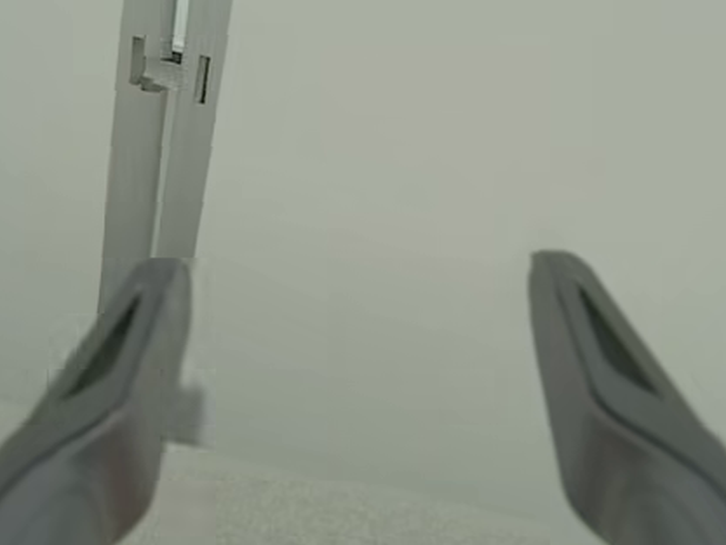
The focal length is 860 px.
How far off is the surface at 645,460 from whoever took this picture?

8.0 cm

Now find how far the surface at 645,460 is from the surface at 544,20.

55.6 cm

What's the depth of the surface at 544,20 in this frame?

59.3 cm

Now find how far the surface at 479,77 is from the surface at 347,458.

33.8 cm

